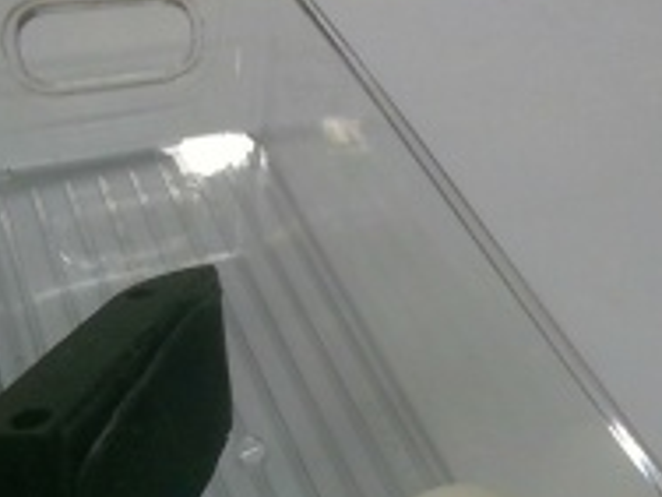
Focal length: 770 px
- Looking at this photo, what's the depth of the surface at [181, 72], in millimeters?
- ~261 millimeters.
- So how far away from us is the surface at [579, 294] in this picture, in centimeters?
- ~25.5 centimeters.
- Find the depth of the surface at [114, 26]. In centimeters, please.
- ~29.0 centimeters.
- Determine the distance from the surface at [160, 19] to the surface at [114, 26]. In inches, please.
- ~0.7 inches.
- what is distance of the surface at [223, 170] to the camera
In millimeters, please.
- ~277 millimeters.
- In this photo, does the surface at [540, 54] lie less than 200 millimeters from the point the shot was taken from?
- No.
